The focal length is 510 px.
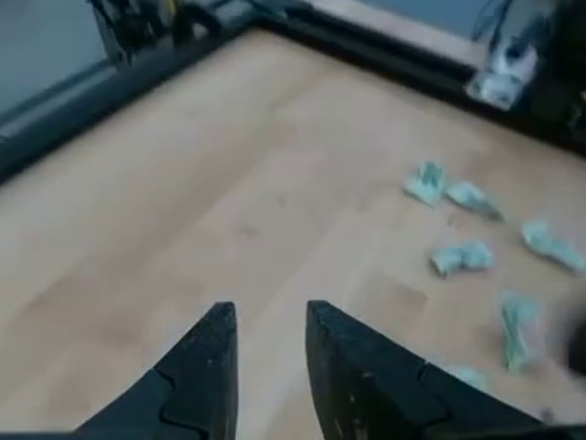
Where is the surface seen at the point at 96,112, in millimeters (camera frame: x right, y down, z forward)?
(-199, -109, 494)

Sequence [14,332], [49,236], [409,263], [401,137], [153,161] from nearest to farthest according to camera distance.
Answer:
[14,332] < [49,236] < [409,263] < [153,161] < [401,137]

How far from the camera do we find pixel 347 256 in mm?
432

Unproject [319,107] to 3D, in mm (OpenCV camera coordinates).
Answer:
(27, -126, 582)

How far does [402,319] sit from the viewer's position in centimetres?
39.6

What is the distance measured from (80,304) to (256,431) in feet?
0.50

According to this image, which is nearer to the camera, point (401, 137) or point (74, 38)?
point (401, 137)

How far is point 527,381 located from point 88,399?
300 millimetres

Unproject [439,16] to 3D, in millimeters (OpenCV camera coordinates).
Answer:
(829, -1178, 3099)

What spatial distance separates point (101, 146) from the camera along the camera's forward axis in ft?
1.56

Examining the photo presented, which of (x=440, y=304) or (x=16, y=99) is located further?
(x=16, y=99)

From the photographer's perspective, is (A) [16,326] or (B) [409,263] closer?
(A) [16,326]

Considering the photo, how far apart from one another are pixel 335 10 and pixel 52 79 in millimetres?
1713

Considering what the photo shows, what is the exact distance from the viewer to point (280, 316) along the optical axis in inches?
14.87

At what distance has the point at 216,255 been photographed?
16.05 inches

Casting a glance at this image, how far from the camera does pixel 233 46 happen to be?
648 millimetres

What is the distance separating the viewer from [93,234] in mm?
399

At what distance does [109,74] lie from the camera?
2130mm

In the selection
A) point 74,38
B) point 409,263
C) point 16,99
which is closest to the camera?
point 409,263

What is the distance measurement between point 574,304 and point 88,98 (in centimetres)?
47.8

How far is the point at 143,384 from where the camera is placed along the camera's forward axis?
67mm

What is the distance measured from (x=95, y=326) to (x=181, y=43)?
409 mm

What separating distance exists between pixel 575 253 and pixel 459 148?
0.15m
